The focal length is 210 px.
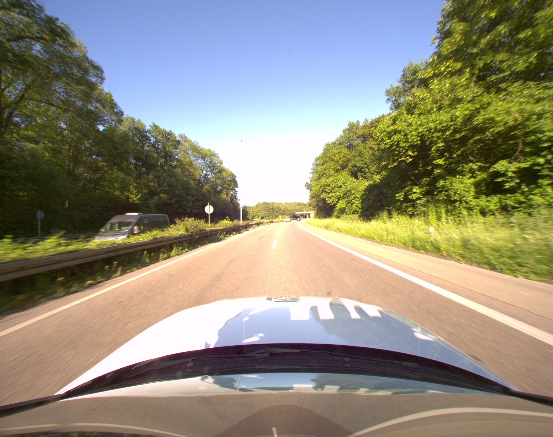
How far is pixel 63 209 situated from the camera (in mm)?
22966

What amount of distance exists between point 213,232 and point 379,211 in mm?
17132

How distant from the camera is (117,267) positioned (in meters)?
5.94

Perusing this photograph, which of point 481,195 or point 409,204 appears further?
point 409,204

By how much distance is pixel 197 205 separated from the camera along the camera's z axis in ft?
156

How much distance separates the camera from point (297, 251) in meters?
9.68

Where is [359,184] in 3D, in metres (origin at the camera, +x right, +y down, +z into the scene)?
(10.55, -4.27, 27.58)

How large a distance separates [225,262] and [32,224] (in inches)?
940

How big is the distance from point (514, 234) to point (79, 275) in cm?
1226

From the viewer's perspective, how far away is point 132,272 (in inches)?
240

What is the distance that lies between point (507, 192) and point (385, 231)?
6.15m

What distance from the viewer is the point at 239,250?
10.1 m

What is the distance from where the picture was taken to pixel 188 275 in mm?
5683

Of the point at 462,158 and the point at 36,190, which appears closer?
the point at 462,158

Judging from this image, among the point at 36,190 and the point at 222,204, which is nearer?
the point at 36,190

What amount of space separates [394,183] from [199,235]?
16574 millimetres

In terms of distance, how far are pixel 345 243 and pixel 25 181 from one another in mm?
26814

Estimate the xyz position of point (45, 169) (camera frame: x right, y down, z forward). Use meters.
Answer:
(-21.77, -4.33, 19.20)

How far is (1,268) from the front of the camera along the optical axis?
11.9 feet

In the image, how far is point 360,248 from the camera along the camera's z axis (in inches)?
422

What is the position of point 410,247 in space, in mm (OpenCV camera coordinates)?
(6335, 1471, 10076)

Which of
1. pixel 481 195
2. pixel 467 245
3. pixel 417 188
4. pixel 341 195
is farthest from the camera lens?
pixel 341 195

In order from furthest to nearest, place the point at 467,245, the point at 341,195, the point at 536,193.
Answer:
1. the point at 341,195
2. the point at 536,193
3. the point at 467,245
